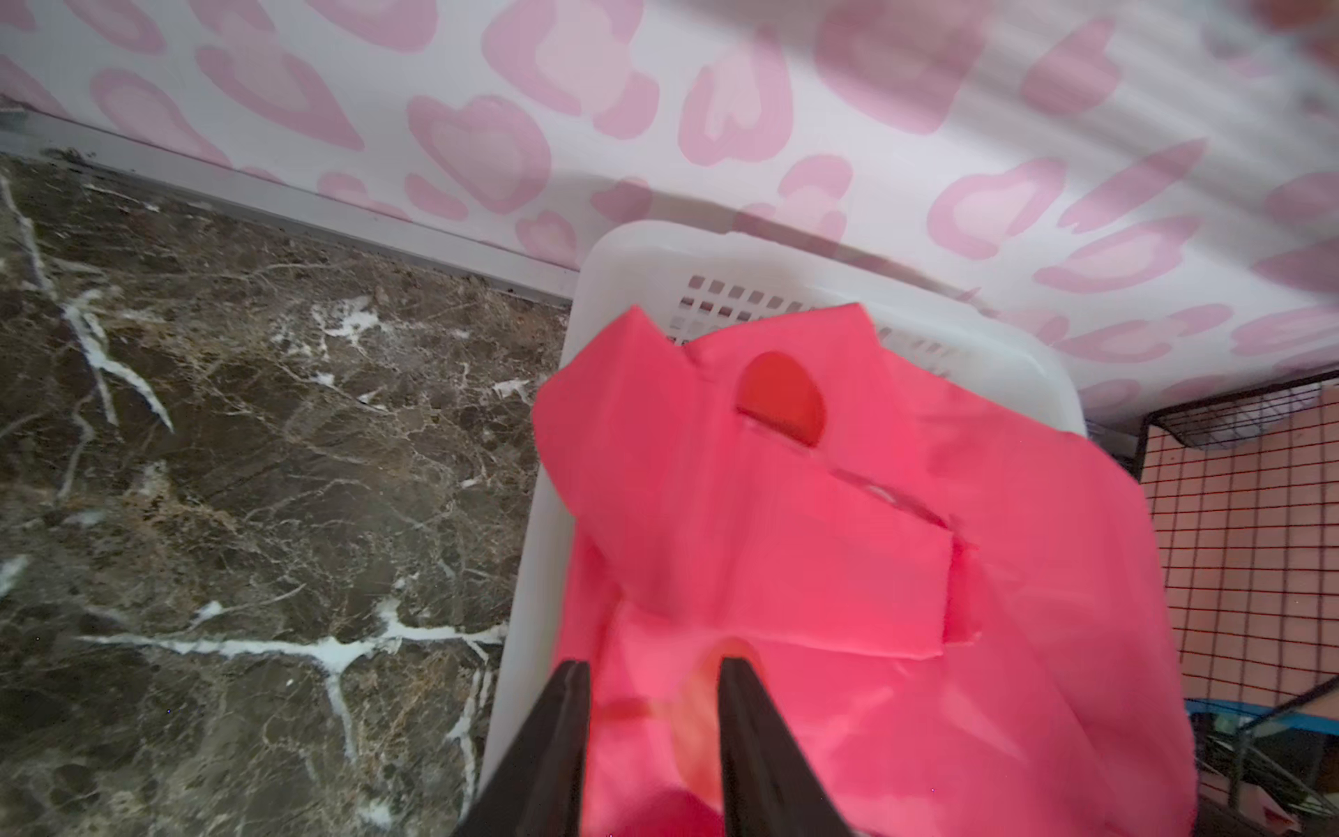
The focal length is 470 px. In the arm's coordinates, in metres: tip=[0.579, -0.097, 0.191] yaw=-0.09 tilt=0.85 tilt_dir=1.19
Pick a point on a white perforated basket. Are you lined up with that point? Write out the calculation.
White perforated basket: pixel (704, 283)
Spot straight below the gripper: (612, 656)
Gap right in the picture ~ 0.053 m
Gap up in the picture ~ 0.154 m
Picture right, in the arm's axes = (cos(yaw), sin(yaw)) = (cos(-0.09), sin(-0.09)) = (0.996, -0.090)
Picture up, in the arm's axes = (-sin(yaw), cos(yaw)) = (0.090, 0.996)
Move = gap right * picture right + gap up * picture up = 0.053 * (0.996, -0.090) + 0.154 * (0.090, 0.996) = (0.067, 0.149) m
Goal = tip + move = (0.579, -0.097) + (0.067, 0.149) = (0.646, 0.052) m
Length of the move = sqrt(0.067**2 + 0.149**2) = 0.163 m
Lined up (within 0.02 m)? 0.163 >= 0.02, so no
